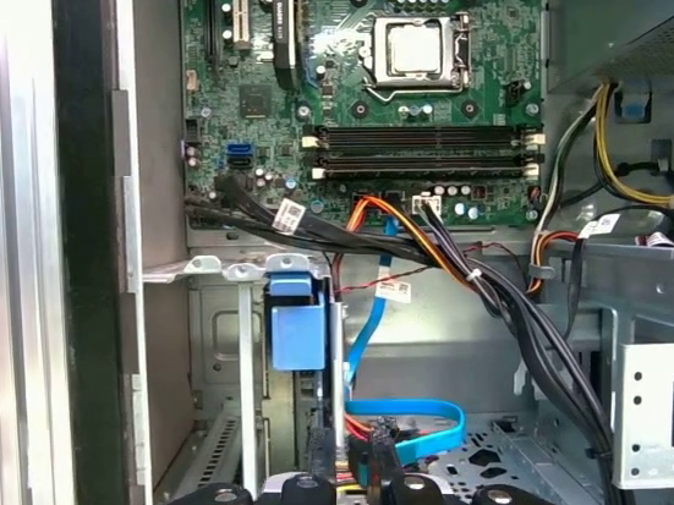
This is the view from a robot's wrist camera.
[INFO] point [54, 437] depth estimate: 14 inches
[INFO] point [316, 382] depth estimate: 8 inches
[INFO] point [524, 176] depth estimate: 13 inches
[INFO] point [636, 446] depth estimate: 8 inches
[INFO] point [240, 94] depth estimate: 13 inches
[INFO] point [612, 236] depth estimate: 12 inches
